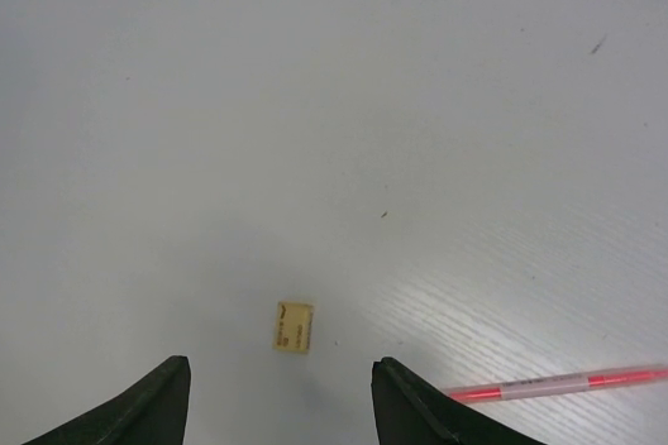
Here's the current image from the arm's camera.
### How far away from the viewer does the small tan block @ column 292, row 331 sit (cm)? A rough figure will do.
32 centimeters

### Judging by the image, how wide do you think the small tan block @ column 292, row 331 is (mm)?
22 millimeters

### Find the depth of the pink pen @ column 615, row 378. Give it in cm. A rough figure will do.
28 centimeters

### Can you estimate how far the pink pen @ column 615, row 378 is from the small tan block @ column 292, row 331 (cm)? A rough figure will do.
19 centimeters

